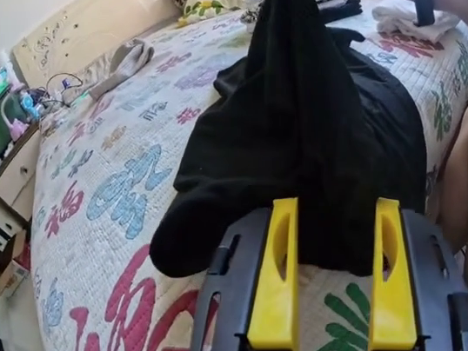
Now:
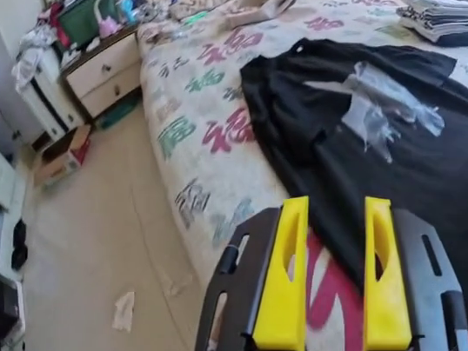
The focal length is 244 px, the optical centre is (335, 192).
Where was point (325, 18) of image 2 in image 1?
[177, 56]
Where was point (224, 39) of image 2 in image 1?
[90, 113]
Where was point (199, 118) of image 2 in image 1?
[50, 205]
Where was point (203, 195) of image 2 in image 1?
[40, 283]
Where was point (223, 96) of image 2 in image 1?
[68, 175]
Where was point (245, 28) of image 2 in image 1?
[106, 95]
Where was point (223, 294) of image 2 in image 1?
on the gripper
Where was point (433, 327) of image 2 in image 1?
on the gripper
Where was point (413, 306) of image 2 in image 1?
on the gripper
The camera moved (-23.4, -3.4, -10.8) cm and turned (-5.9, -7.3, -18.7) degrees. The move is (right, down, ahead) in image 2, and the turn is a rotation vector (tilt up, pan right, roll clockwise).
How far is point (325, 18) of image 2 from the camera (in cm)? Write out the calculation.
Same point in image 1: (177, 56)
Lens distortion: too large to triangulate
Estimated depth: about 74.8 cm
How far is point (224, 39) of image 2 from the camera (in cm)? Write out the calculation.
Same point in image 1: (90, 113)
Lens distortion: too large to triangulate
Estimated depth: about 70.2 cm
